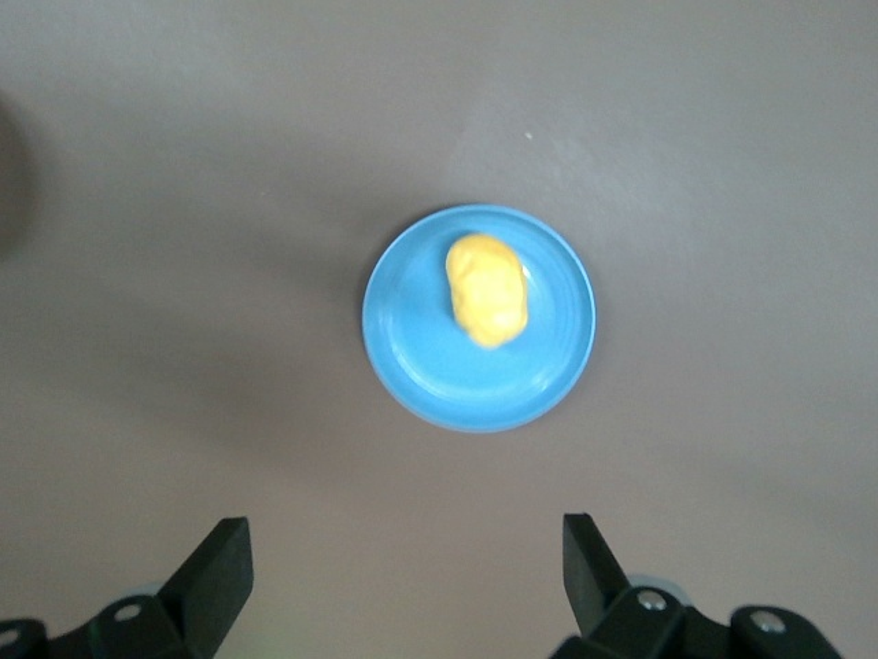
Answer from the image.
Q: To bring the yellow potato and the gripper together by moving only the gripper, which way should it go in the camera view: right or left?
A: Right
Q: Sideways bump of the yellow potato with the gripper: trailing edge is left or right, camera view?
A: Left
